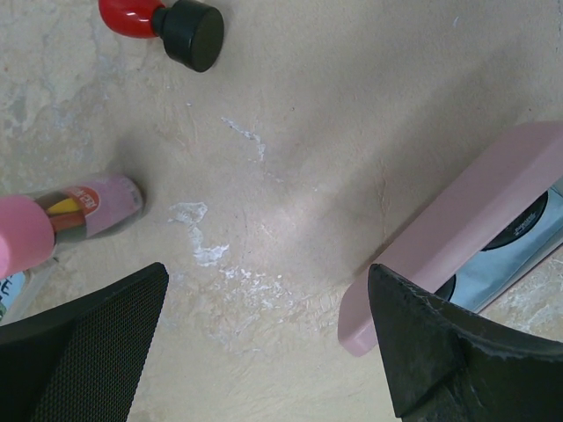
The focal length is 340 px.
real distance the spot at (x=512, y=322) to the spot at (x=135, y=156):
321 mm.
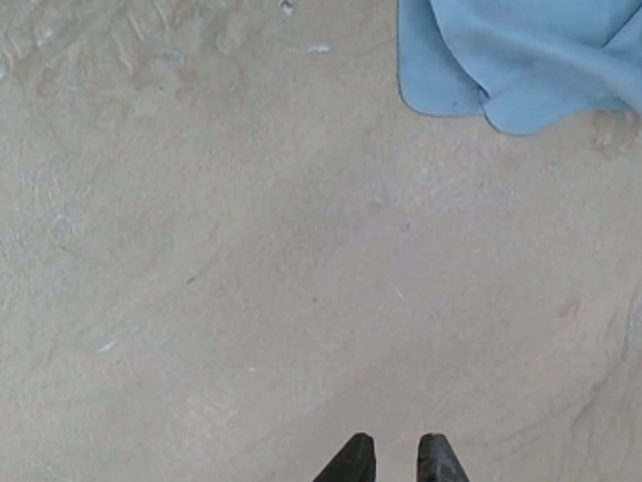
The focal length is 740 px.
real distance the spot at (x=213, y=424) to the spot at (x=622, y=92):
168 mm.
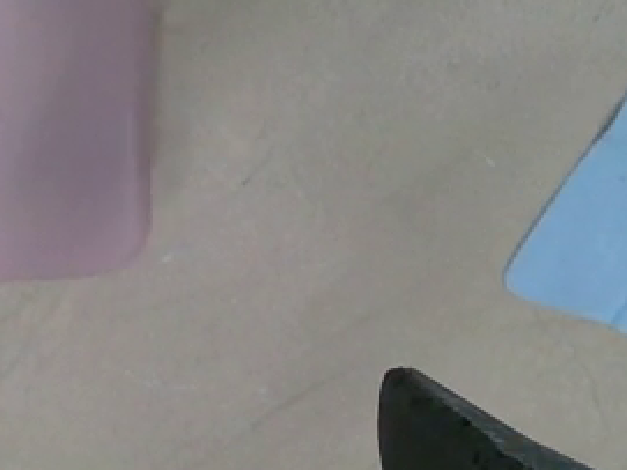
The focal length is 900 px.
real distance the spot at (x=128, y=130) to the spot at (x=28, y=265):
42 mm.
